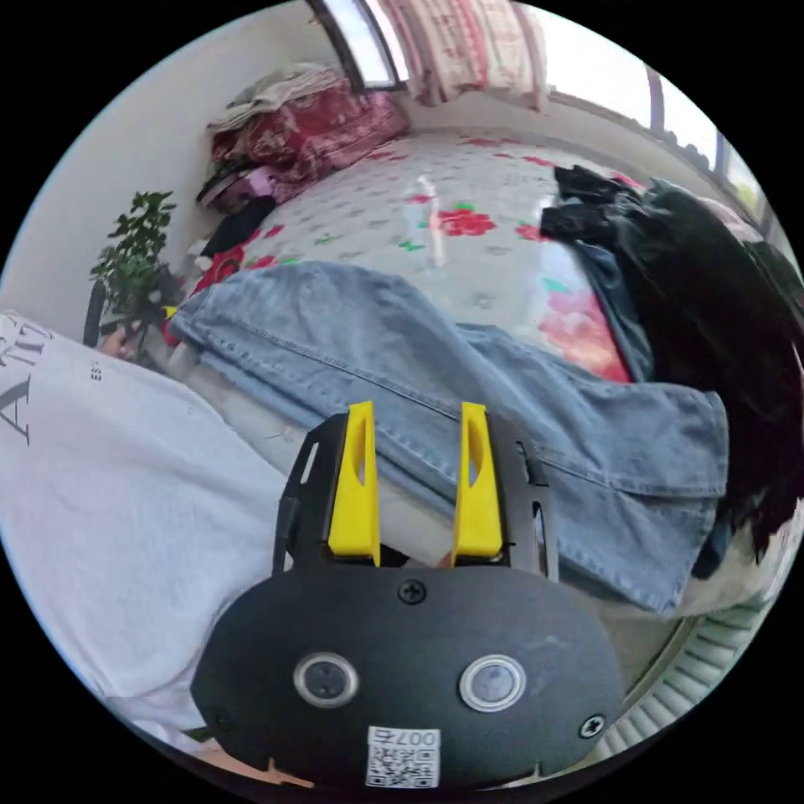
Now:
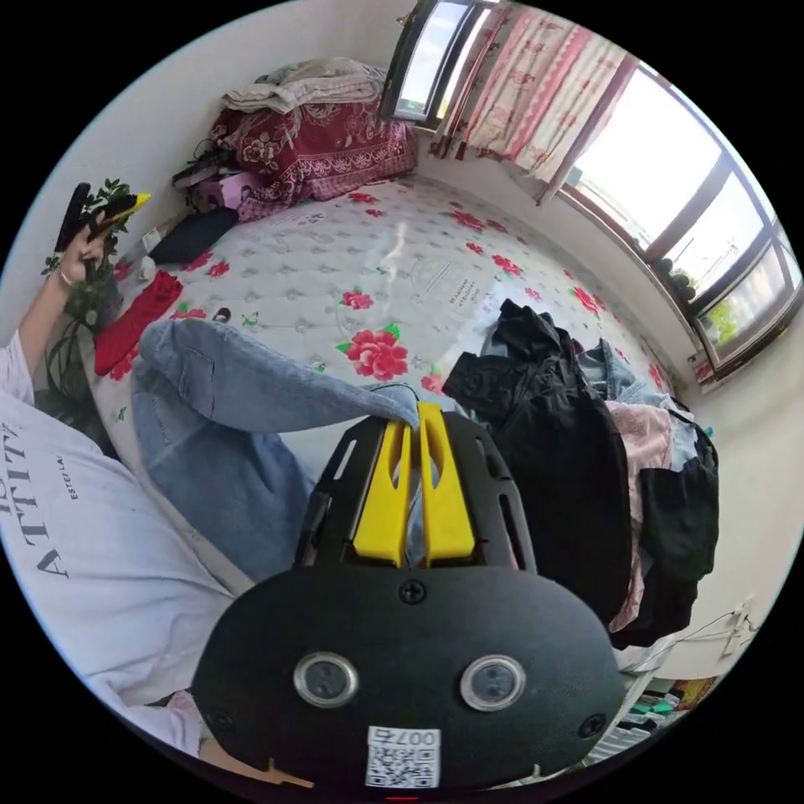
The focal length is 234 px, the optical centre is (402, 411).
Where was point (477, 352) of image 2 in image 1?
[552, 209]
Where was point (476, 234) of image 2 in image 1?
[498, 149]
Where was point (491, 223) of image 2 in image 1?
[505, 140]
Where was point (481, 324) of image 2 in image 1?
[544, 194]
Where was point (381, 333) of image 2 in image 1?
[455, 210]
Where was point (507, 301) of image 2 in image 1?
[555, 167]
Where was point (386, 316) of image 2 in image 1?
[453, 200]
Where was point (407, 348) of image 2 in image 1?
[486, 213]
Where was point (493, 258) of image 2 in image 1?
[524, 159]
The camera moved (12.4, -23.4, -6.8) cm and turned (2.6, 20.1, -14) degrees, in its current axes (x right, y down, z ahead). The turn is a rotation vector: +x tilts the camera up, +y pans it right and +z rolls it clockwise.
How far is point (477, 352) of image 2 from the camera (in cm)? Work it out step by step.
Same point in image 1: (552, 209)
Lens distortion: too large to triangulate
Depth ≈ 58.9 cm
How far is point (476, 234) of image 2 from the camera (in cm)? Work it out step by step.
Same point in image 1: (498, 149)
Lens distortion: too large to triangulate
Depth ≈ 87.9 cm
